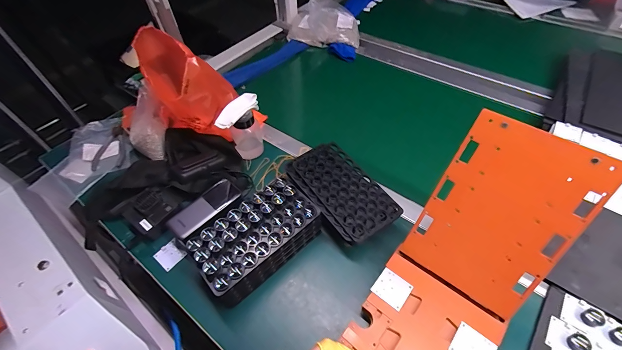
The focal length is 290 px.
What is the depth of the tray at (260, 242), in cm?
48.0
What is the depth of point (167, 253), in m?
0.511
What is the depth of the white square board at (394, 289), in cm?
43.6
